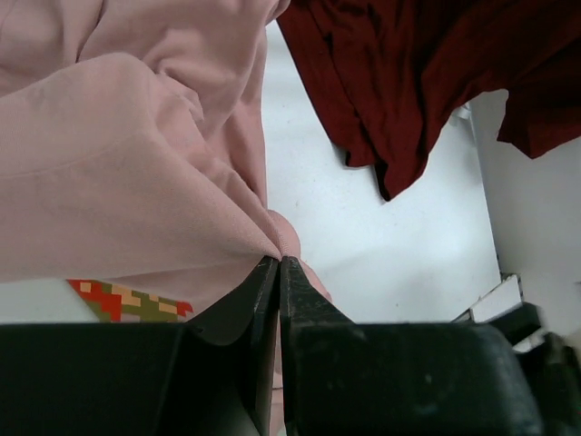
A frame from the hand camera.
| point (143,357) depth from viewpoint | 0.032 m |
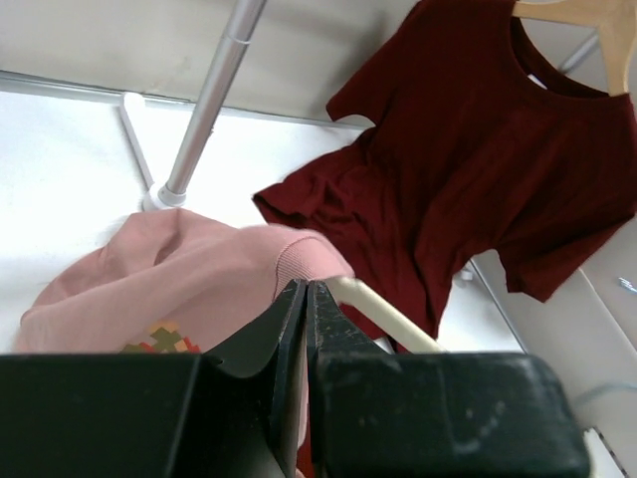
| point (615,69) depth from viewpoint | 0.502 m |
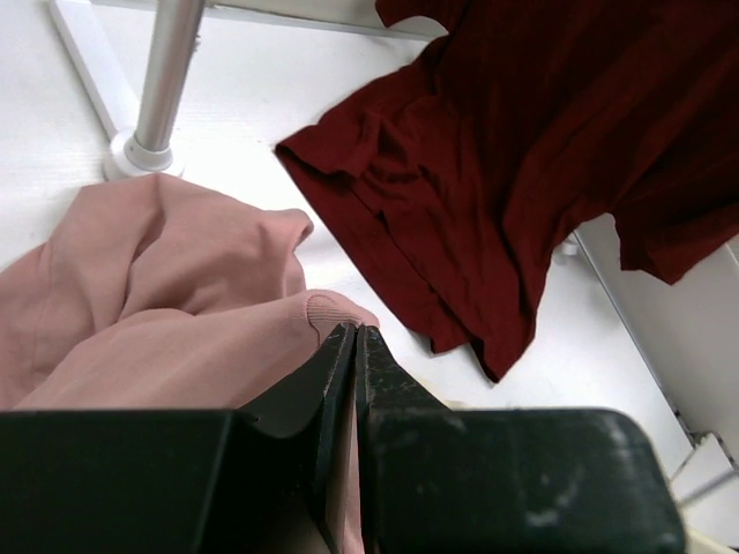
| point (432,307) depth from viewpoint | 0.472 m |
